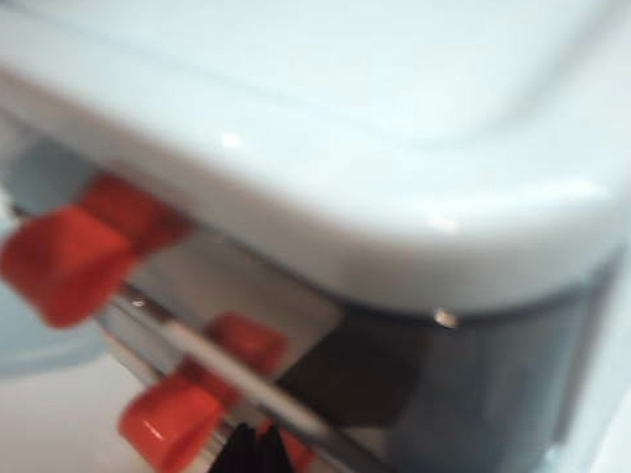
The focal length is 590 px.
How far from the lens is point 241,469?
86mm

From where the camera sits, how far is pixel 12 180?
114 mm

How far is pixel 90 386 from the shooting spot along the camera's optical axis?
0.749 feet

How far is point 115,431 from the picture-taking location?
0.698 ft

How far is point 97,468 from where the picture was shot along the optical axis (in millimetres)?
205

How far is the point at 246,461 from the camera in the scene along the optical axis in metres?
0.09

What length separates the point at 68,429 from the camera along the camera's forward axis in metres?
0.22

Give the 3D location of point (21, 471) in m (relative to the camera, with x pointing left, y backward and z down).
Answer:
(0.102, -0.209, 0.081)

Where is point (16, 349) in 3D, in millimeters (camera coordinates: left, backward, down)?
(124, -248, 47)

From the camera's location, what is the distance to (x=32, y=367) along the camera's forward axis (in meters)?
0.24

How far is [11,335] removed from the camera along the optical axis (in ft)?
0.83

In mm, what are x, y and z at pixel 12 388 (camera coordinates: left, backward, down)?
(118, -235, 59)
